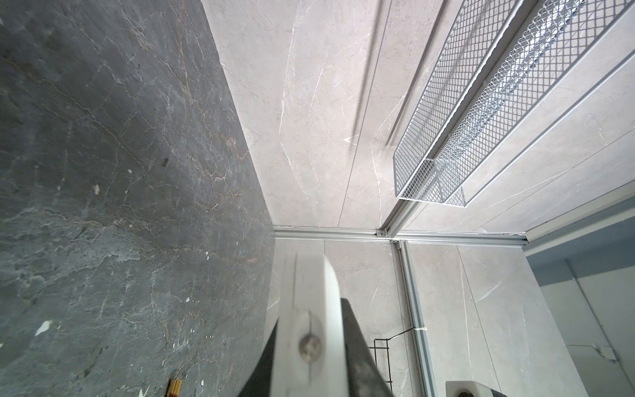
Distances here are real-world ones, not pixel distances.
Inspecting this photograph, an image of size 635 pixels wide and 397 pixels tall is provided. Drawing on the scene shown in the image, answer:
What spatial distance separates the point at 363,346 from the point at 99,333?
0.174m

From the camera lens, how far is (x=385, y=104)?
0.393m

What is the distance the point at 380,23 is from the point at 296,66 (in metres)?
0.127

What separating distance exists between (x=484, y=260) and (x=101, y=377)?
3.422ft

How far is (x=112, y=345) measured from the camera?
0.151 meters

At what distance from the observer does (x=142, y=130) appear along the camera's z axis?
0.560 ft

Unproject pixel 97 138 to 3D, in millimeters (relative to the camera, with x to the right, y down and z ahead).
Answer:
(-135, -28, 136)

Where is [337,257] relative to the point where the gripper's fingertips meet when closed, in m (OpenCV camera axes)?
(0.077, 0.188, 0.725)

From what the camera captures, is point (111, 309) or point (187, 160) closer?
point (111, 309)

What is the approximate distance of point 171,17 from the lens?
0.199 metres

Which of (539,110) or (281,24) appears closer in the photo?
(281,24)

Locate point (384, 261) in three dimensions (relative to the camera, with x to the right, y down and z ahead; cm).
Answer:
(24.8, 25.2, 81.7)

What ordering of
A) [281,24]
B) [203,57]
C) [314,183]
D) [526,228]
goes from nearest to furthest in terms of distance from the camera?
[203,57], [281,24], [314,183], [526,228]

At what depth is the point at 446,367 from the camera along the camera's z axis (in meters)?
0.662

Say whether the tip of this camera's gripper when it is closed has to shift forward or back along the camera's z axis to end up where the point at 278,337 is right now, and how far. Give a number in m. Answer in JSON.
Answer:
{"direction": "back", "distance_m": 0.035}

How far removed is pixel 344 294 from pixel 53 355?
72.7cm

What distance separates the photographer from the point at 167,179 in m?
0.202

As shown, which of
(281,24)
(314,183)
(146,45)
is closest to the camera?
(146,45)

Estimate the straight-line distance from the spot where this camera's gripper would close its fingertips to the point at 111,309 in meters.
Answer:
0.151

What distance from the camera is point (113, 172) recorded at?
14.7 centimetres

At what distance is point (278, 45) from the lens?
316 millimetres

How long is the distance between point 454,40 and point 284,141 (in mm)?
319

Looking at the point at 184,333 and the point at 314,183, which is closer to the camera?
the point at 184,333

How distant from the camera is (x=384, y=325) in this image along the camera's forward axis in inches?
28.15

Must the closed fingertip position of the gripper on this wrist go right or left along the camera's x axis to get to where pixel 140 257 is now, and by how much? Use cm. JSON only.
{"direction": "left", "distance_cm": 13.8}

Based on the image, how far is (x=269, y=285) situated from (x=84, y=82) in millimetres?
664

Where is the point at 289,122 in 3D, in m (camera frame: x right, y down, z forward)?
(-0.054, -0.119, 0.430)
